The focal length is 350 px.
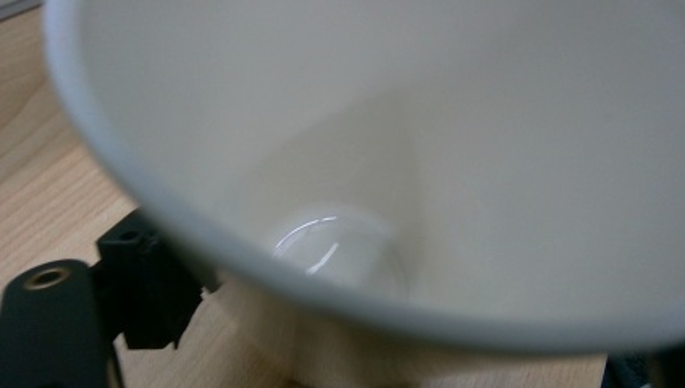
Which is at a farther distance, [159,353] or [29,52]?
[29,52]

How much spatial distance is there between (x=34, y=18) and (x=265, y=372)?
21.2 centimetres

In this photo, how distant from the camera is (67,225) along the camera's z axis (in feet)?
0.409

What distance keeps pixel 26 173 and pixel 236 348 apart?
0.350 feet

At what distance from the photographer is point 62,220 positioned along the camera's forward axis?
4.93 inches

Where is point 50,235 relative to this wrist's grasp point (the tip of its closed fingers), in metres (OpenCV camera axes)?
(-0.112, 0.012, 0.010)

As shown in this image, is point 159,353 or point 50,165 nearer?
point 159,353

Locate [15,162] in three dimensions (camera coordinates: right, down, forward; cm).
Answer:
(-12.7, -1.2, 13.5)

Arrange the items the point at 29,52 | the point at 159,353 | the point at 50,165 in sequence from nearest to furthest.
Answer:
the point at 159,353, the point at 50,165, the point at 29,52

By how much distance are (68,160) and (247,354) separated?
106mm

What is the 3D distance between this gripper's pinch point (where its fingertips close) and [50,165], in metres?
0.127

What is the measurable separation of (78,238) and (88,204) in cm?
1.4

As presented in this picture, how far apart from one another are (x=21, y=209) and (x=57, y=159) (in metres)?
0.023

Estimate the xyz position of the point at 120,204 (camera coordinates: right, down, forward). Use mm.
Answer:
(-84, 4, 131)

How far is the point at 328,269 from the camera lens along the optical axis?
0.110 meters

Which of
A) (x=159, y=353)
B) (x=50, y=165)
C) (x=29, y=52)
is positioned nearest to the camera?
(x=159, y=353)

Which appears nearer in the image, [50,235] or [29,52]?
[50,235]

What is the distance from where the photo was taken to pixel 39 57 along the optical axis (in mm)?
166

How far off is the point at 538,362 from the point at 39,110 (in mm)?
220

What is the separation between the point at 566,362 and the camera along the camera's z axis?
0.118 metres

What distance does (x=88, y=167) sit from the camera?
138 mm

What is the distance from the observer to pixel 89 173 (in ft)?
0.447

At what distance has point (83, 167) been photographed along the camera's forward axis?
0.138m

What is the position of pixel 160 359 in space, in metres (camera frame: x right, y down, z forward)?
(-0.055, 0.050, 0.106)

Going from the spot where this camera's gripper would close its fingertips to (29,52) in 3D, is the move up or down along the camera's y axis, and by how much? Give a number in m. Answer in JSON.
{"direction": "up", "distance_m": 0.070}

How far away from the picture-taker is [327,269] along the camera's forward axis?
11.0cm
